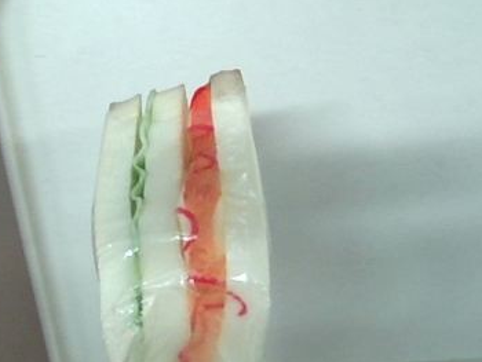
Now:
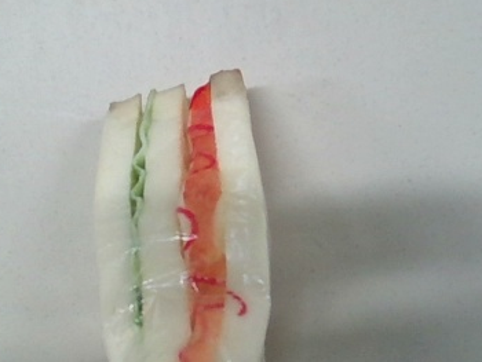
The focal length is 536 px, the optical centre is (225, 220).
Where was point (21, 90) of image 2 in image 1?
[221, 40]
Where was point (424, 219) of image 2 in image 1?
out of view
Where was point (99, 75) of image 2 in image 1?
[283, 30]
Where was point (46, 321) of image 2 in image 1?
hidden
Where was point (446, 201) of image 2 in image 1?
out of view
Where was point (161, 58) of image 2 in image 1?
[332, 19]
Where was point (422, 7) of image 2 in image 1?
out of view
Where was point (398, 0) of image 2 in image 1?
out of view
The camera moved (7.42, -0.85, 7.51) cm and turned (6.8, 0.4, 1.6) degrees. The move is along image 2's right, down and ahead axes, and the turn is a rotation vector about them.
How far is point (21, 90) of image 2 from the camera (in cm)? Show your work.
Match in image 1: (221, 40)
Lens distortion: small
With the camera's turn undone = (221, 40) rotated by (-6.8, -0.4, -1.6) degrees = (213, 109)
Parallax in x = 213 − 21 = 192 px
Pixels from centre = 213 − 225 = -12 px
Depth = (focal length × move right − pixels from centre × move ahead) / parallax = (536 × 7.42 − (-12) × 7.51) / 192 = (3977.12 − (-90.12)) / 192 = 4067.24 / 192 = 21.2 cm
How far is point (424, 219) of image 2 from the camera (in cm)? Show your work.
Match in image 1: out of view, so can't triangulate
Estimated depth ≈ 21.1 cm
